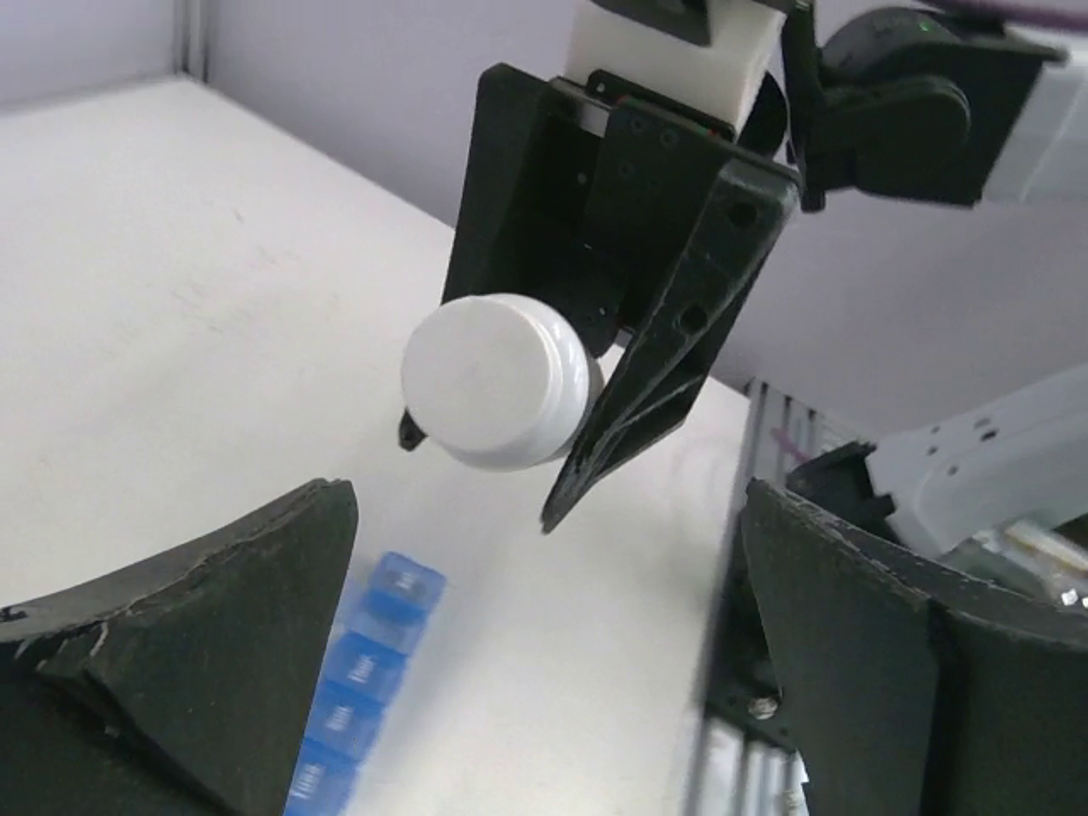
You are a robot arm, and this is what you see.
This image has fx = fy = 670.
Find the true width of the small white cap. (in centimeters)
5.2 cm
